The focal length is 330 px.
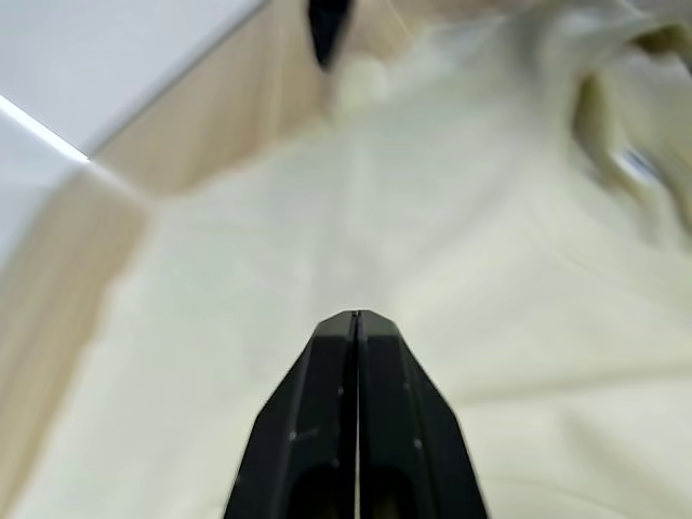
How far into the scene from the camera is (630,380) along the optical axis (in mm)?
121

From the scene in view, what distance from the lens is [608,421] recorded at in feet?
0.39

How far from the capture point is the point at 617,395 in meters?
0.12

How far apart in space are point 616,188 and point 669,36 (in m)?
0.12

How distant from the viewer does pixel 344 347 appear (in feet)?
0.24

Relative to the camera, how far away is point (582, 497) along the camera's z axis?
0.11 metres

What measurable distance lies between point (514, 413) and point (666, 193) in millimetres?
120

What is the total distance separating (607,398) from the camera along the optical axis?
122 mm

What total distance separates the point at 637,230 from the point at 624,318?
0.140 feet

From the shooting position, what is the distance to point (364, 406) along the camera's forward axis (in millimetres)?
61

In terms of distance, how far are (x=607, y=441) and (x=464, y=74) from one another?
26.4 cm

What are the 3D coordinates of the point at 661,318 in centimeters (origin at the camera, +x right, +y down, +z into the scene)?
(11.9, 1.4, 12.5)

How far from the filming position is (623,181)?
0.516 ft

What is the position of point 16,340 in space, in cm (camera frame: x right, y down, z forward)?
(-48.2, 8.3, 46.6)

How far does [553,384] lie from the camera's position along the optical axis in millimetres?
132

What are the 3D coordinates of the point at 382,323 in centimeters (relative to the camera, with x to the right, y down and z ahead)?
(0.8, 1.0, 8.2)
